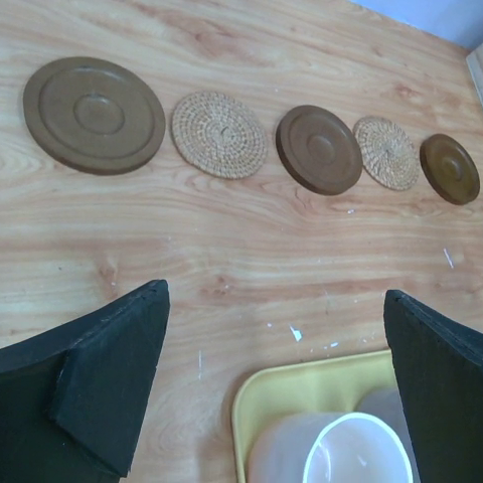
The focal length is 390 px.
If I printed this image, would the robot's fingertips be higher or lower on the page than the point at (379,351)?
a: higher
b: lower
a
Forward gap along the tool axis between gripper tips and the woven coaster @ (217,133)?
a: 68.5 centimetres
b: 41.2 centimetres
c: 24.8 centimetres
c
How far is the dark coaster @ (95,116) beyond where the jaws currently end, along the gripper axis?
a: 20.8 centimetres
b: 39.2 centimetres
a
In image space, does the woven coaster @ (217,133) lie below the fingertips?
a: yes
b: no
b
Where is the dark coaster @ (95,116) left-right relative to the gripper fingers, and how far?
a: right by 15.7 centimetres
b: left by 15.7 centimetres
b
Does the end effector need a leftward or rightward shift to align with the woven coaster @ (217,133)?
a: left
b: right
a
